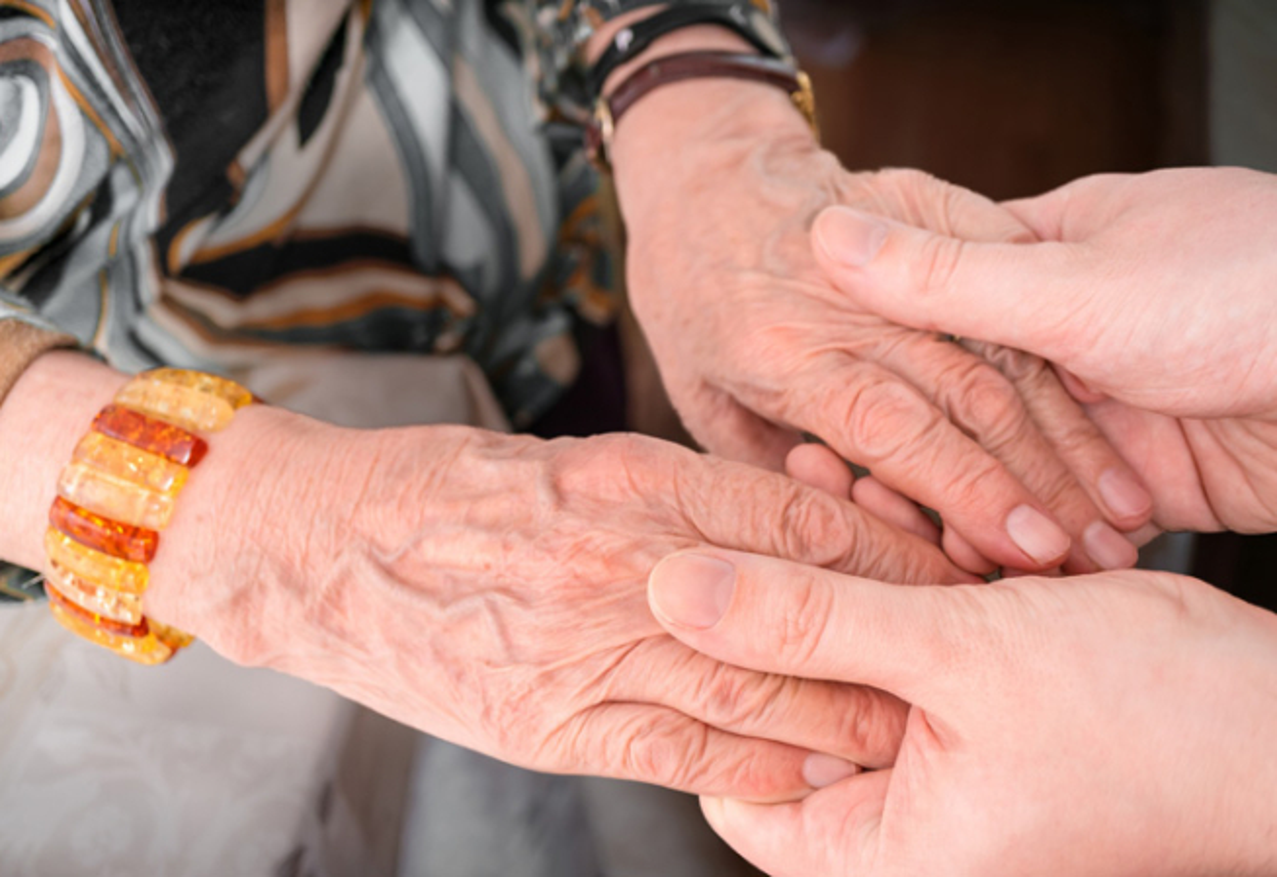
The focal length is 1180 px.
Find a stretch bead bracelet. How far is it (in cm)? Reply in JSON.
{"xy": [127, 506], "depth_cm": 24.9}
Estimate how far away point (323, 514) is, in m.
0.257
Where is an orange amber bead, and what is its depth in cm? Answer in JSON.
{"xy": [184, 399], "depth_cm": 26.0}
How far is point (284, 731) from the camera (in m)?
0.295
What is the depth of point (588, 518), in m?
0.260
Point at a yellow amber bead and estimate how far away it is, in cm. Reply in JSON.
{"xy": [116, 641], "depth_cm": 26.3}
